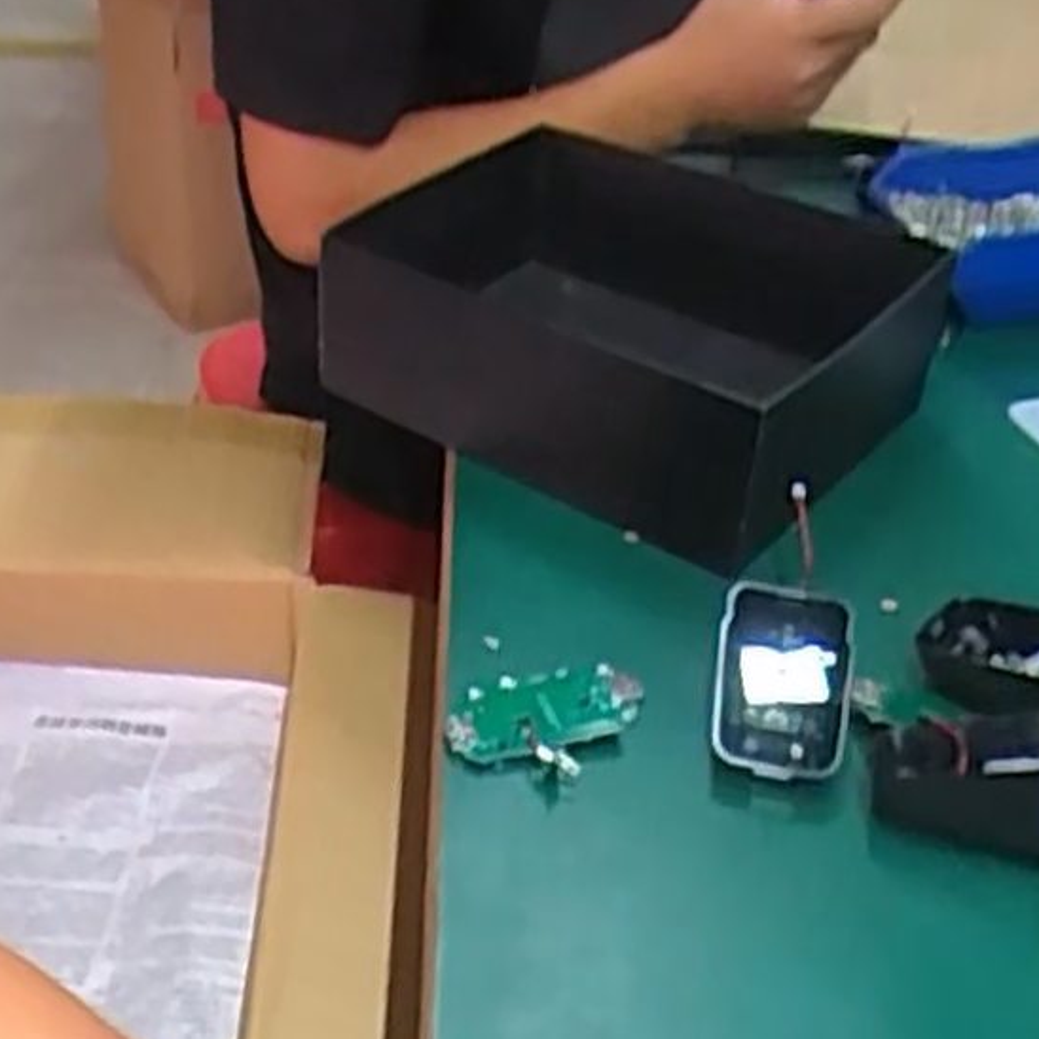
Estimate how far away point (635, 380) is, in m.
0.66
